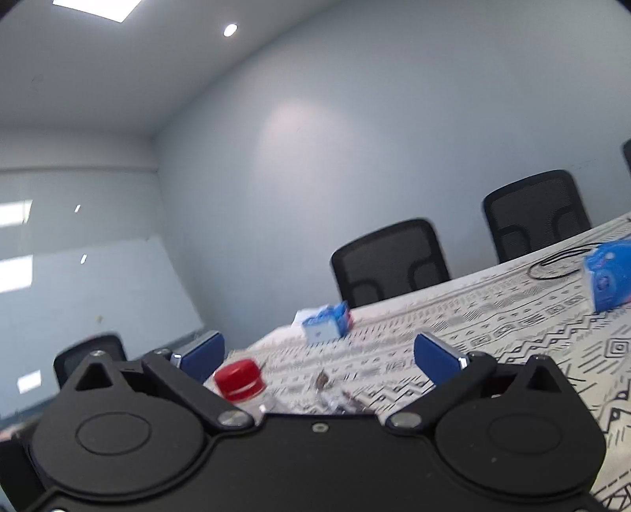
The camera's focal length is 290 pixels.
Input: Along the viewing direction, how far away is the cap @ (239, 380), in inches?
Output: Maybe 7.2 in.
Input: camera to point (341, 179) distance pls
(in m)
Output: Close to 1.932 m.
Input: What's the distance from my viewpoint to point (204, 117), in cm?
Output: 235.5 cm or so.
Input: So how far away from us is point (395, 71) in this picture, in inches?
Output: Point (395, 71) sits about 65.3 in away.
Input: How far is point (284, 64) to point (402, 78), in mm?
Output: Around 984 mm.
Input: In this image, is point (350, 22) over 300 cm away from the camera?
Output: No.
